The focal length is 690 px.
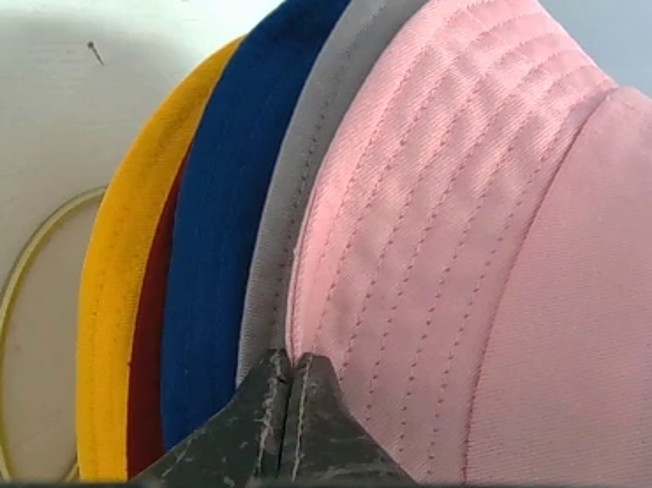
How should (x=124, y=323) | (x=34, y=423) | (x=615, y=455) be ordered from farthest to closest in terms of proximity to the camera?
(x=34, y=423)
(x=124, y=323)
(x=615, y=455)

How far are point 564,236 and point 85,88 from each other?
18.7 cm

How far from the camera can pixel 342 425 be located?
0.100 metres

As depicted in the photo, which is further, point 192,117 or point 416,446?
point 192,117

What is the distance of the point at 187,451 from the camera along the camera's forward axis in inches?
3.52

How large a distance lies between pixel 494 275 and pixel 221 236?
5.9 centimetres

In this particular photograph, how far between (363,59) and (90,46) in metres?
0.145

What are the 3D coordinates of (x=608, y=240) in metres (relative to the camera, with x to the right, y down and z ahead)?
(0.060, -0.001, 0.146)

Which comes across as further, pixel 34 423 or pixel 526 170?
pixel 34 423

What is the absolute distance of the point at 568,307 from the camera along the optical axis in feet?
0.463

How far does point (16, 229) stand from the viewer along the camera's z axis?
225 millimetres

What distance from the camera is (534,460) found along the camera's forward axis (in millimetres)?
132

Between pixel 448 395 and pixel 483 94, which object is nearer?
pixel 448 395

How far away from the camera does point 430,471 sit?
137mm

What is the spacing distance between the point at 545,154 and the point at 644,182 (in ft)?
0.073

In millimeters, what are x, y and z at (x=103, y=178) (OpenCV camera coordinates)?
(-85, -25, 265)

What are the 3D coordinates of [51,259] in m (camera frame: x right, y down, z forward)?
(-0.094, 0.006, 0.238)

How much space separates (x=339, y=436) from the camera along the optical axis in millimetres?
95

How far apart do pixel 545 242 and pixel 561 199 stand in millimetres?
11

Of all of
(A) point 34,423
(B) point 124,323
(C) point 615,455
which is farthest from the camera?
(A) point 34,423

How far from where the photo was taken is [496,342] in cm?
14.0

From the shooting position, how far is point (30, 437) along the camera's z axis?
0.224 metres
